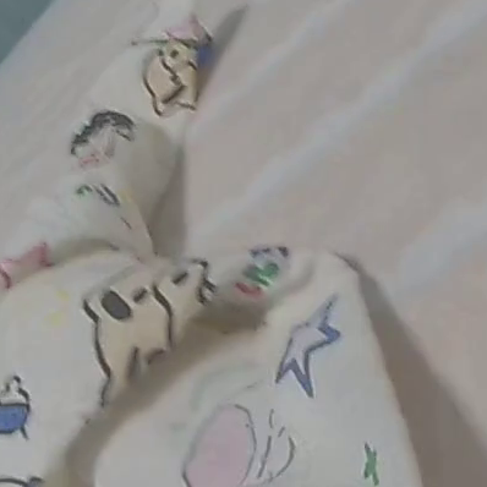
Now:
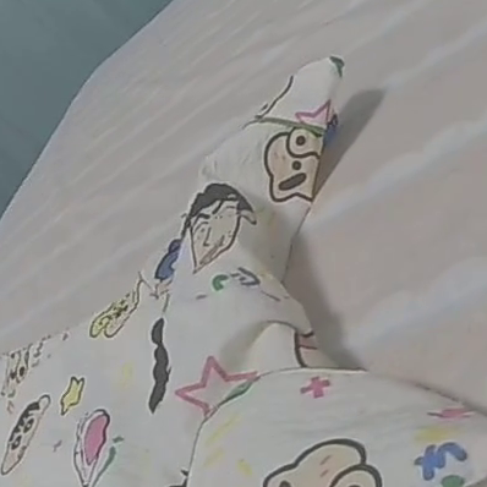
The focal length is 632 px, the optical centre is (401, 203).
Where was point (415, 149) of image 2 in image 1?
[280, 40]
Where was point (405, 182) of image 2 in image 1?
[273, 68]
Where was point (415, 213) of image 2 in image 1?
[282, 89]
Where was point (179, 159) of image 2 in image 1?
[72, 122]
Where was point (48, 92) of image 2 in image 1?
out of view
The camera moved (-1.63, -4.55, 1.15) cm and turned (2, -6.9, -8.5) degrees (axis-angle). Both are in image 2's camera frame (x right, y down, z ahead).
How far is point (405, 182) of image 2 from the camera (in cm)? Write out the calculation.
Match in image 1: (273, 68)
Lens distortion: small
With the camera's turn undone = (273, 68) rotated by (-2, 6.9, 8.5) degrees = (370, 81)
Parallax in y = 81 − 182 = -101 px
Pixels from centre = 81 − 203 = -122 px
Depth = (focal length × move down − pixels from centre × move ahead) / parallax = (632 × (-4.55) − (-122) × 1.15) / (-101) = (-2875.6 − (-140.3)) / (-101) = -2735.3 / (-101) = 27.1 cm
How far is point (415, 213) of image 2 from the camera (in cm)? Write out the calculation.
Match in image 1: (282, 89)
Lens distortion: small
With the camera's turn undone = (282, 89) rotated by (-2, 6.9, 8.5) degrees = (376, 103)
Parallax in y = 103 − 213 = -110 px
Pixels from centre = 103 − 203 = -100 px
Depth = (focal length × move down − pixels from centre × move ahead) / parallax = (632 × (-4.55) − (-100) × 1.15) / (-110) = (-2875.6 − (-115)) / (-110) = -2760.6 / (-110) = 25.1 cm
